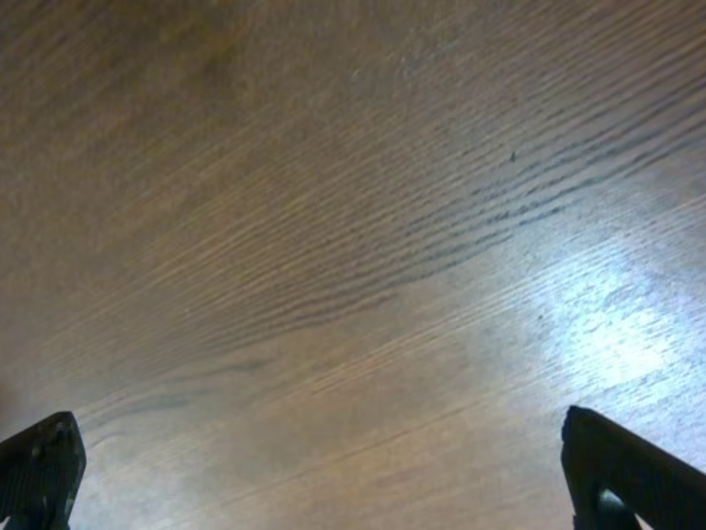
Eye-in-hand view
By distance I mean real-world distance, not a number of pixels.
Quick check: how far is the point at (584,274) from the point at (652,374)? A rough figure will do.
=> 0.07 m.
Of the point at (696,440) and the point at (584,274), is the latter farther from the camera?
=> No.
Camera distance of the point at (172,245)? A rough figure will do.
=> 0.22 m.
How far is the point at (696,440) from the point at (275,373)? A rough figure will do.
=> 0.22 m.
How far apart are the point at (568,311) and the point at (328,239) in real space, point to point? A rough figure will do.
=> 0.12 m.
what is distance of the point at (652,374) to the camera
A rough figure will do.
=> 0.25 m.
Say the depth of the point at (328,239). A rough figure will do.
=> 0.22 m.
